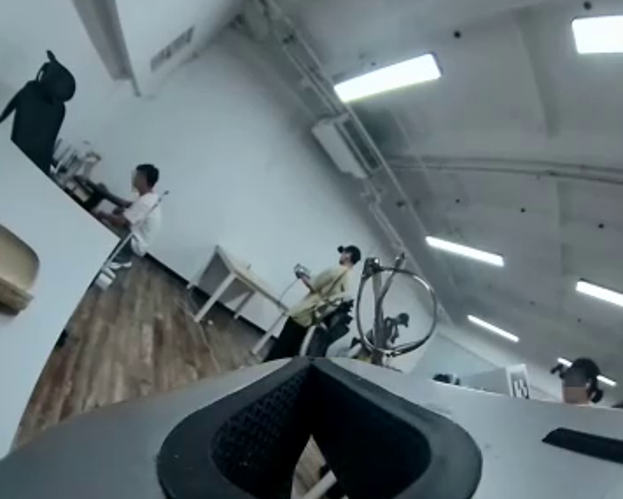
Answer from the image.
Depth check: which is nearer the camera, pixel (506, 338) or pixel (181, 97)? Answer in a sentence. Pixel (181, 97) is closer.
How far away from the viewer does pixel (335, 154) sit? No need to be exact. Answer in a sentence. Its depth is about 354 cm.
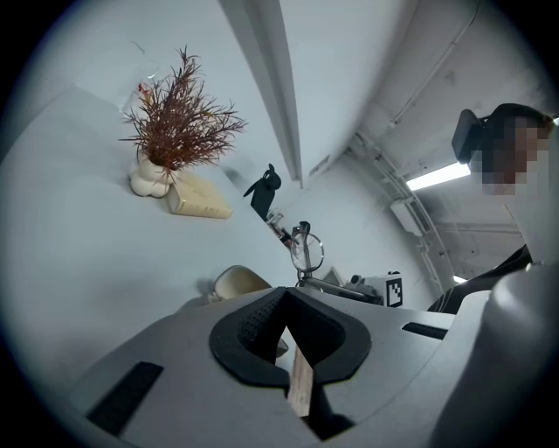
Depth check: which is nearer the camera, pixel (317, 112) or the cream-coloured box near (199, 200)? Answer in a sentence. The cream-coloured box near (199, 200) is closer.
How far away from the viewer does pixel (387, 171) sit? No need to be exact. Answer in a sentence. Its depth is about 227 cm.
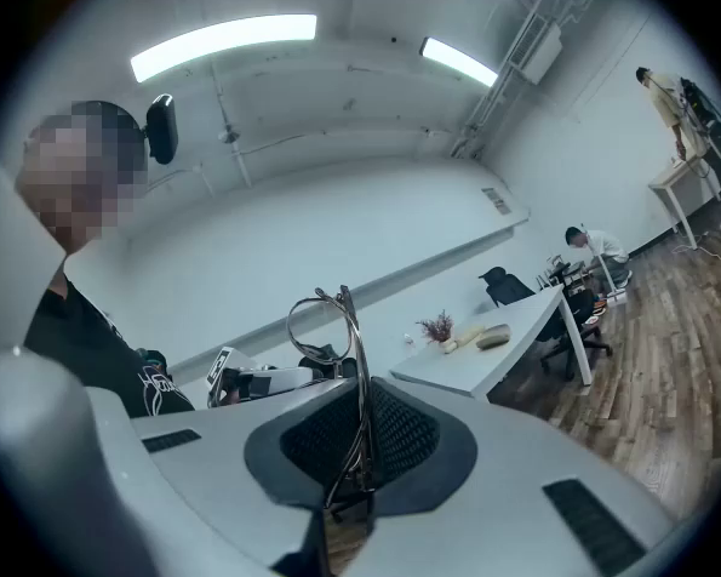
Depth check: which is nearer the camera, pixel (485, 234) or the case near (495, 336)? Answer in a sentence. The case near (495, 336) is closer.
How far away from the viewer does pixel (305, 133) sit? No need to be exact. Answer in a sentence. Its depth is about 151 cm.
